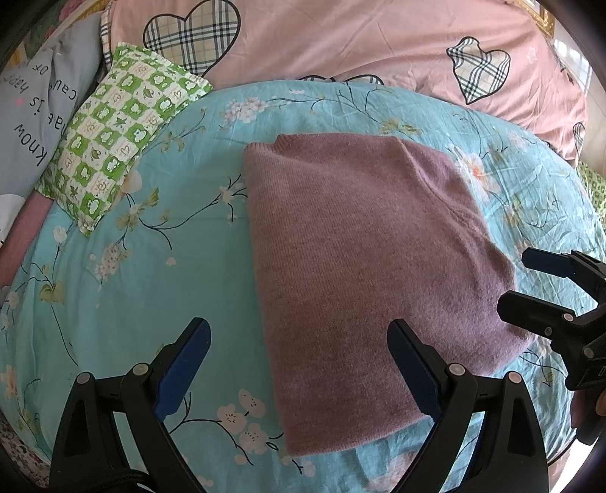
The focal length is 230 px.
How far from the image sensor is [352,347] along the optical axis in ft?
0.459

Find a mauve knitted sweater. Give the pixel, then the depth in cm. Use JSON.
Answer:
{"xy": [359, 265], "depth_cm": 16.0}

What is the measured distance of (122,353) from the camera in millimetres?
180

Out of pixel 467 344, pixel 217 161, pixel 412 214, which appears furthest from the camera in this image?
pixel 217 161

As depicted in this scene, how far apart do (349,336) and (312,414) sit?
0.201ft

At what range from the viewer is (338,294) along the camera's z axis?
15.3cm

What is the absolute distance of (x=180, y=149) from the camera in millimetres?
302

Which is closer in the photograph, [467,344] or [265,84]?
[467,344]

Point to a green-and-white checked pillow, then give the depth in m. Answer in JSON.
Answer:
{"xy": [117, 128], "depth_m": 0.263}

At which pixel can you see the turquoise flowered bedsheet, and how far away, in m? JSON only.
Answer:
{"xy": [133, 284], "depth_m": 0.218}

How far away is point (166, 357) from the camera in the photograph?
72 millimetres

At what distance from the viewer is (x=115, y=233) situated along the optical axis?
9.89 inches

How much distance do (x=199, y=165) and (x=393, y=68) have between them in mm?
391

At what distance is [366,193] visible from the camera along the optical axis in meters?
0.195

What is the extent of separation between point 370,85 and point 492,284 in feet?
1.307

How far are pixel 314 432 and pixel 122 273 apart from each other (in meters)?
0.263

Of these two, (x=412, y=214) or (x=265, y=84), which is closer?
(x=412, y=214)

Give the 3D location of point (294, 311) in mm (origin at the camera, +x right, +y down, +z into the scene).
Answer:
(-3, 38, 152)

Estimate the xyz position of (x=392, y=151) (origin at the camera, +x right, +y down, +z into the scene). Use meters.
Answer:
(0.102, -0.113, 0.224)

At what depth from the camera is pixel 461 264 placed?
0.151m
